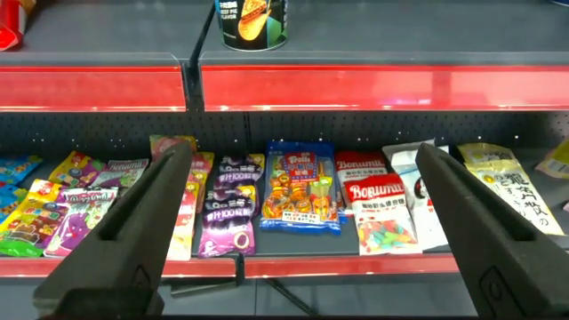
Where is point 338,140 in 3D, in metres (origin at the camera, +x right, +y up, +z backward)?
(0.132, 0.065, -0.725)

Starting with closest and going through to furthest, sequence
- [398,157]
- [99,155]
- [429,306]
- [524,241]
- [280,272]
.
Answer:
[524,241] → [280,272] → [398,157] → [99,155] → [429,306]

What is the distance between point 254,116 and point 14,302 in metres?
0.882

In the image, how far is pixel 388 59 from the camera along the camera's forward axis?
0.830ft

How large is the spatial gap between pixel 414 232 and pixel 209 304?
0.624 m

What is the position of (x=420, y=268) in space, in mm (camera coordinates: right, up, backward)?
(271, -205, -581)

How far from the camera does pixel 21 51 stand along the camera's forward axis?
0.870ft

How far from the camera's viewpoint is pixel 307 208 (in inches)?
23.16

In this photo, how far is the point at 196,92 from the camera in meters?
0.266

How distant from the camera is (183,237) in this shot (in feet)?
1.834

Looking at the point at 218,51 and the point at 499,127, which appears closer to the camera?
the point at 218,51

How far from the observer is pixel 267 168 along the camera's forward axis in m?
0.649

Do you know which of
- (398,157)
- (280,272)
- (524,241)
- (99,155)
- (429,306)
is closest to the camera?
(524,241)

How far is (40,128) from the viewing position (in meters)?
0.695

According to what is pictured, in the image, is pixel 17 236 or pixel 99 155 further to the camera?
pixel 99 155

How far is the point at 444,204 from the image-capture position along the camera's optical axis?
11.1 cm

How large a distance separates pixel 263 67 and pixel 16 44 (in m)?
0.243

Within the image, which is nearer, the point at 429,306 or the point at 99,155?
the point at 99,155

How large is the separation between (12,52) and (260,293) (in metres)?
0.809

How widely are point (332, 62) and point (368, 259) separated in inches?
16.91

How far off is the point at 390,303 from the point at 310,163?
560 millimetres

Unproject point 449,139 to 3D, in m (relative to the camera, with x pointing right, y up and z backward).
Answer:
(0.423, 0.070, -0.744)

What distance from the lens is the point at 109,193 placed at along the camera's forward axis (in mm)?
607
